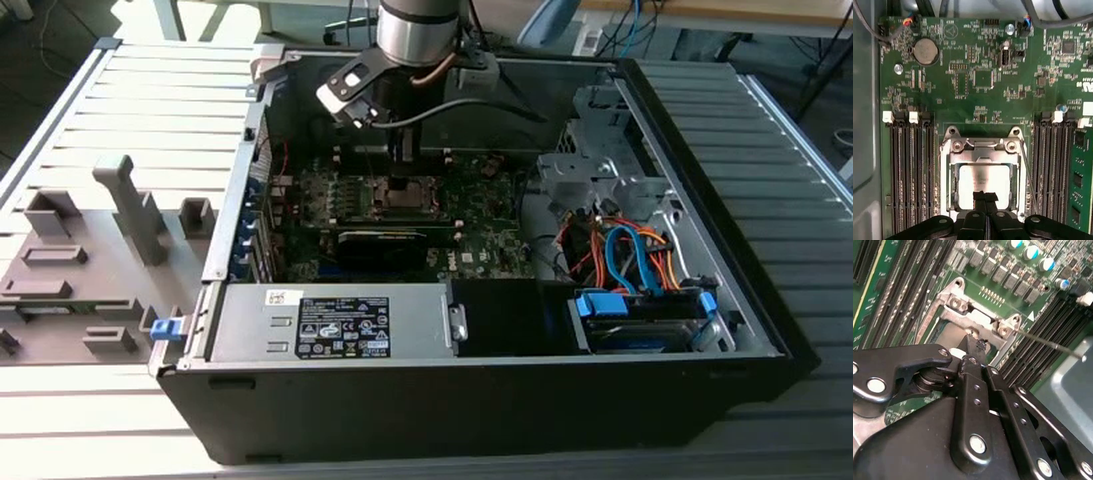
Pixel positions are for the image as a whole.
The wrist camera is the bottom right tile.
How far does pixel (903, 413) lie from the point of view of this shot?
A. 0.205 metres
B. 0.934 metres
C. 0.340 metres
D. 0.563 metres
A
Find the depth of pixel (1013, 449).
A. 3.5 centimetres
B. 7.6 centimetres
B
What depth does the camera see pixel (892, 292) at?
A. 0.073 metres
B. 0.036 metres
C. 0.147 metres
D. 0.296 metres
C
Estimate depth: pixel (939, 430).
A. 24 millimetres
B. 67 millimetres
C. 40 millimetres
B
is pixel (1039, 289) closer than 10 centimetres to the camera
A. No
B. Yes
A
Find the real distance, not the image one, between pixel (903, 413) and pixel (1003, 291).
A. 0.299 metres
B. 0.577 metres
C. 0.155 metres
C
